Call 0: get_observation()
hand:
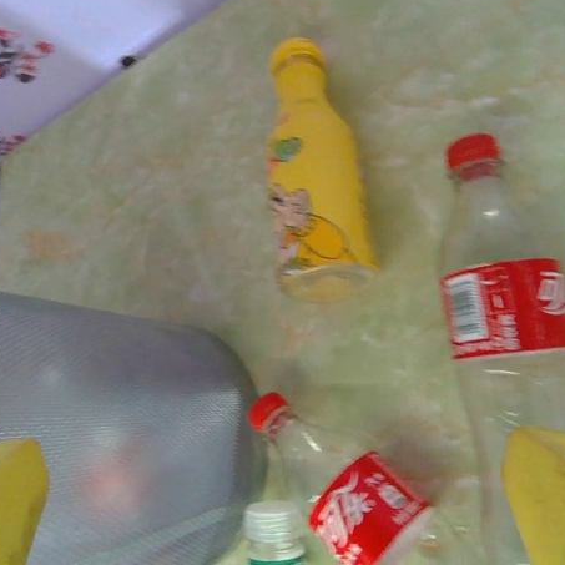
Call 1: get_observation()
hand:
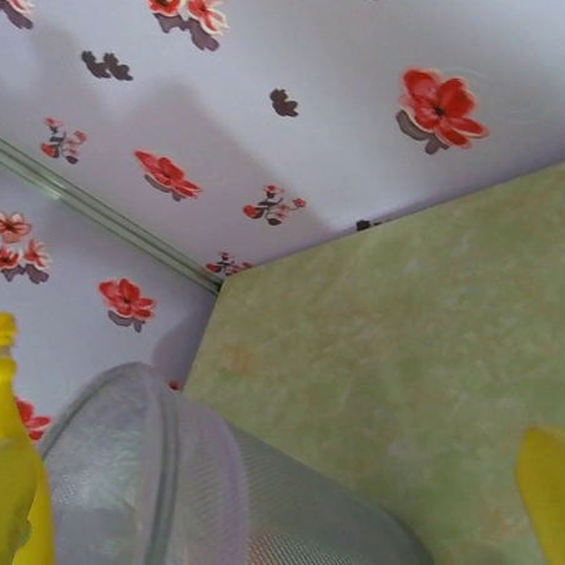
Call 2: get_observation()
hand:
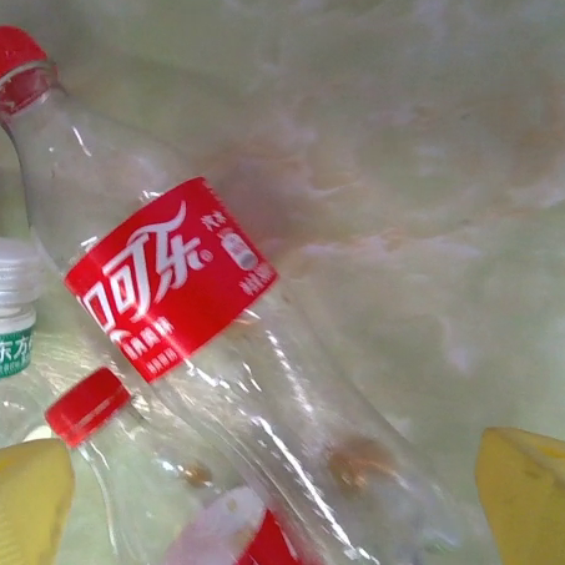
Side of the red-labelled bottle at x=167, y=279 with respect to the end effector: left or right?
left
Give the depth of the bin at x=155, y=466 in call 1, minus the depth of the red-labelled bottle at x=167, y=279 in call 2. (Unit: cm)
9 cm
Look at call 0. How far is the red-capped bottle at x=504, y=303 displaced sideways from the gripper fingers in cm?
right: 12 cm
